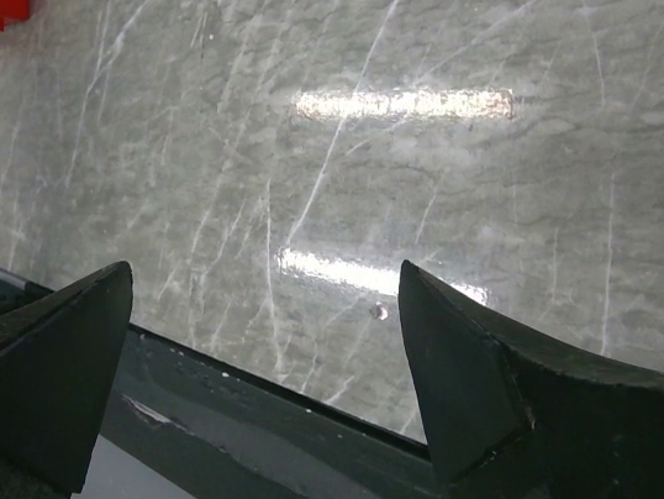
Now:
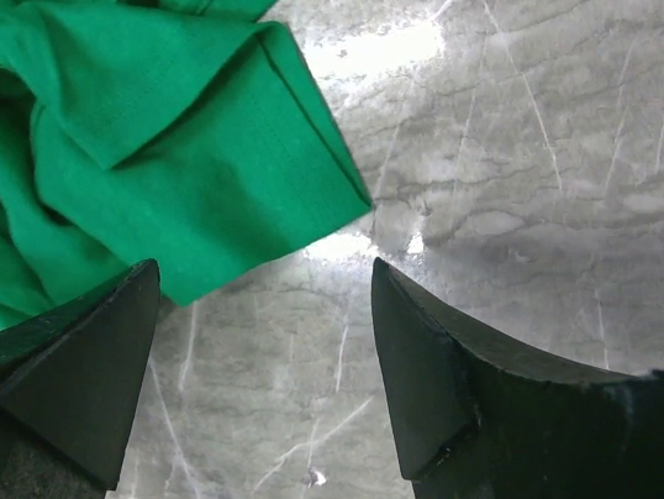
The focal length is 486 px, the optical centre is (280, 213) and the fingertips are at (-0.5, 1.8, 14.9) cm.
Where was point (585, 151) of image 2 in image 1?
[623, 83]
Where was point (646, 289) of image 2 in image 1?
[644, 174]
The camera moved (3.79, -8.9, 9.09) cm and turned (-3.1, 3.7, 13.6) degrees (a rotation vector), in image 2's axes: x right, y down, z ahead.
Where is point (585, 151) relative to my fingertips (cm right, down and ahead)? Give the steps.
Match in image 1: (623, 83)
Lens distortion: small
With the camera's turn undone = (623, 83) rotated by (3.1, -3.7, -13.6) degrees = (543, -12)
Shift in y = -12 - 151 = -163 px
Pixels from centre = -12 - 213 = -225 px
Depth = (focal length · move down - pixels from centre · move ahead) / shift = (486 · (-8.9) - (-225) · 9.09) / (-163) = (-4325.4 - (-2045.25)) / (-163) = -2280.15 / (-163) = 14.0 cm
Right of the camera = (x - centre x) · depth / focal length = (585 - 280) · 14.0 / 486 = 8.8 cm
Down from the camera = (y - centre y) · depth / focal length = (151 - 213) · 14.0 / 486 = -1.8 cm
From the fingertips = (right, down, depth) - fingertips = (8.8, -1.8, 14.0) - (-0.5, 1.8, 14.9) = (9.3, -3.6, -0.9) cm
If I closed now, would that point be between the fingertips? no
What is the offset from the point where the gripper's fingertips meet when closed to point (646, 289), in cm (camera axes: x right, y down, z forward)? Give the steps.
Match in image 1: (644, 174)
Lens distortion: small
With the camera's turn undone = (644, 174) rotated by (3.1, -3.7, -13.6) degrees = (579, 72)
Shift in y = 72 - 289 = -217 px
Pixels from centre = 72 - 213 = -141 px
Depth = (focal length · move down - pixels from centre · move ahead) / shift = (486 · (-8.9) - (-141) · 9.09) / (-217) = (-4325.4 - (-1281.69)) / (-217) = -3043.71 / (-217) = 14.0 cm
Right of the camera ≈ 10.7 cm
Down from the camera ≈ 2.2 cm
From the fingertips = (right, down, depth) - fingertips = (10.7, 2.2, 14.0) - (-0.5, 1.8, 14.9) = (11.2, 0.4, -0.9) cm
If I closed now, would that point be between the fingertips? no
